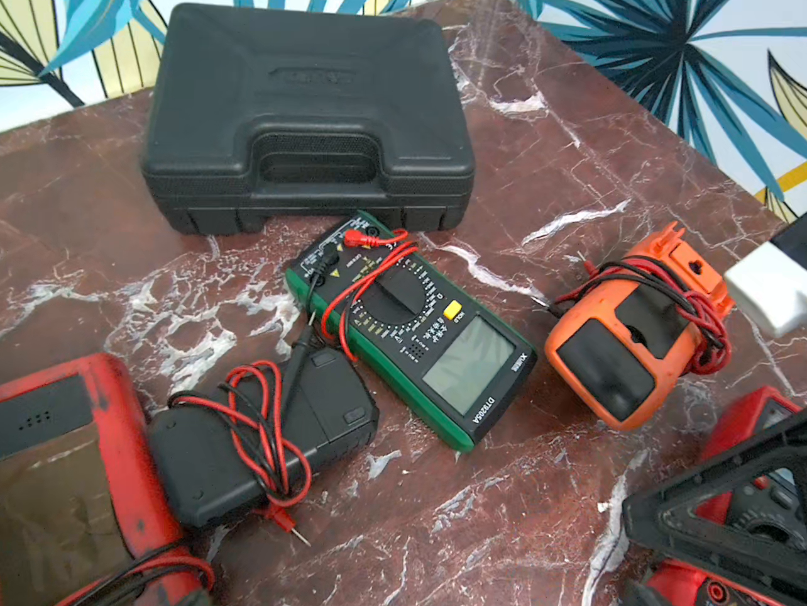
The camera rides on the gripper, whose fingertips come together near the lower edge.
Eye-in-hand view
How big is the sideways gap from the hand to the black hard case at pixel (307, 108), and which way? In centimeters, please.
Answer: 8.2 cm left
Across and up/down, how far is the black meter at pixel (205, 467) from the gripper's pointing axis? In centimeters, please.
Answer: 11.2 cm left; 5.6 cm down
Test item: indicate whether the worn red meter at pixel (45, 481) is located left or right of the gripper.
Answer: left
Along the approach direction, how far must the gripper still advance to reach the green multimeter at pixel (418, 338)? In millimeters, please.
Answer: 194 mm
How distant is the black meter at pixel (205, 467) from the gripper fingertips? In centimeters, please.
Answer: 16.9 cm
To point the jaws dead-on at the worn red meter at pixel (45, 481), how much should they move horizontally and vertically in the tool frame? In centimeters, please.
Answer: 18.7 cm left; 5.6 cm down
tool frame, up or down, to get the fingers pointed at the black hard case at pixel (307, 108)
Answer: up
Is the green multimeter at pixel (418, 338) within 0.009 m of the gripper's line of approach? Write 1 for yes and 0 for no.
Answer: 0
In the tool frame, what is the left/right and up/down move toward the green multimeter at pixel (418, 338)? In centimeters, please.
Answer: 0.1 cm left; 2.3 cm down
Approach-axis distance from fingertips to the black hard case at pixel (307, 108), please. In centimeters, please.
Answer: 29.3 cm
